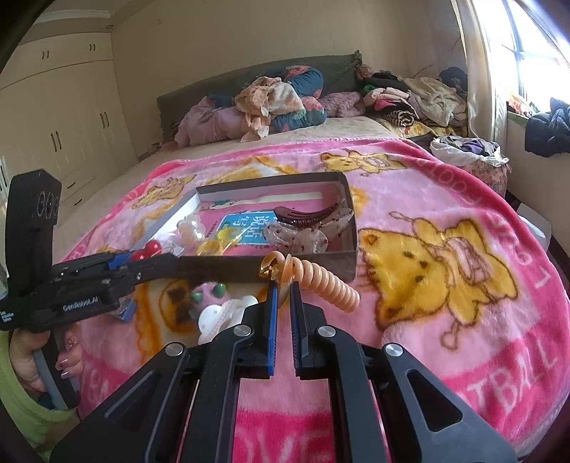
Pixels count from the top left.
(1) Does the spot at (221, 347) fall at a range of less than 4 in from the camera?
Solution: Yes.
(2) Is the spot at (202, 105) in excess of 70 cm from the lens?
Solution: Yes.
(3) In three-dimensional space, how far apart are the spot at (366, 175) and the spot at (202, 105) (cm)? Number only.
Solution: 192.7
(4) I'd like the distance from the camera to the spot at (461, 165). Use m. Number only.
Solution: 0.904
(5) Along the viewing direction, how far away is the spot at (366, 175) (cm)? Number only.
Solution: 43.6
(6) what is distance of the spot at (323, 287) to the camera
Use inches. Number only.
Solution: 5.2
